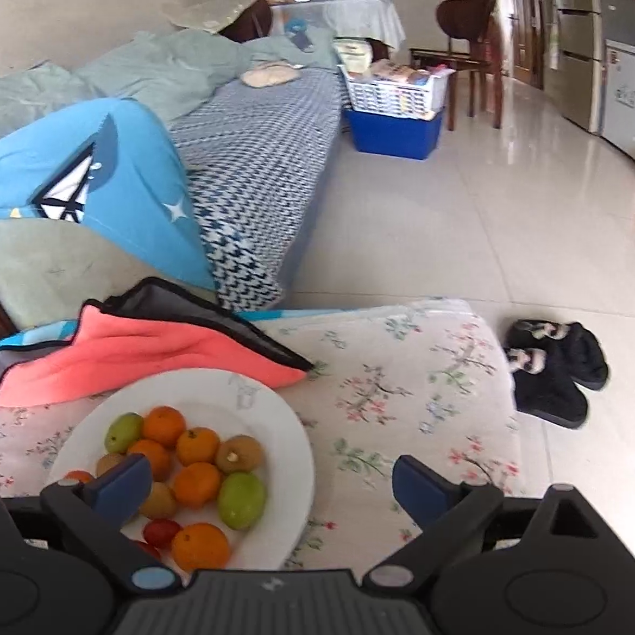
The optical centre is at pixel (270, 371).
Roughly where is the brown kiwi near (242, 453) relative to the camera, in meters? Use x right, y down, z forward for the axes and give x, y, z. (-0.018, 0.056, 0.249)
